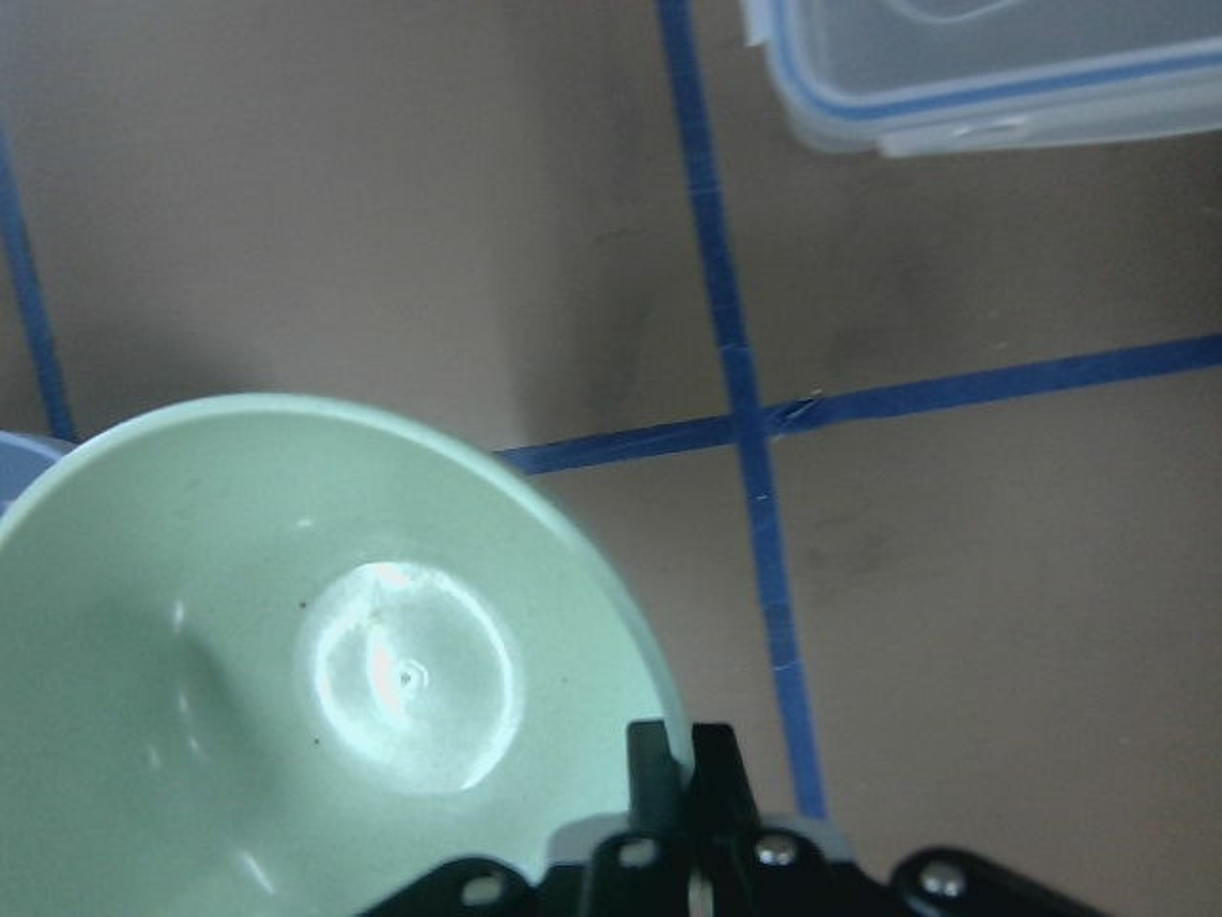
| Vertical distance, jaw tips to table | 14.4cm |
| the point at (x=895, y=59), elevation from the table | 7.4cm |
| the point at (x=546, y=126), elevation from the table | 0.0cm |
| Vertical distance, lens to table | 29.5cm |
